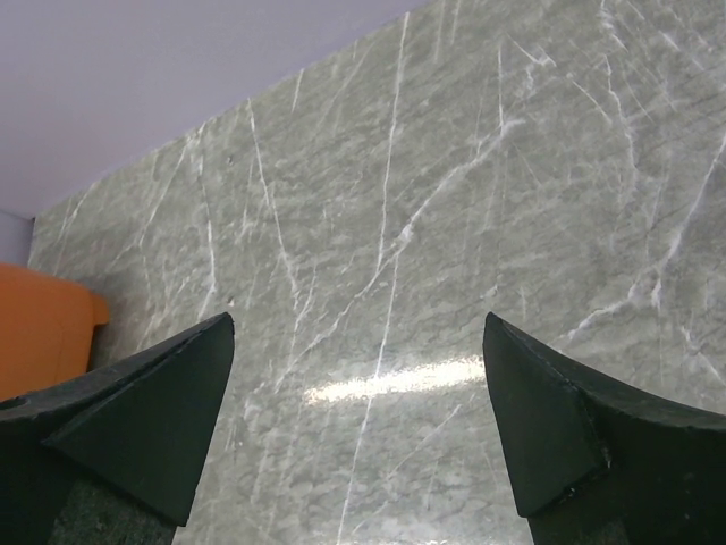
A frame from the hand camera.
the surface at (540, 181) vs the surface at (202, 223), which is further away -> the surface at (202, 223)
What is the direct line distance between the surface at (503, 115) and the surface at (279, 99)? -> 0.302 m
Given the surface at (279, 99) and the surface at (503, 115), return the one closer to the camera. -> the surface at (503, 115)
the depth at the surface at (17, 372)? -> 0.527 m
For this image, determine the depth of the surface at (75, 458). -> 0.071 m
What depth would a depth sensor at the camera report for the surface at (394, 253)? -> 0.442 m
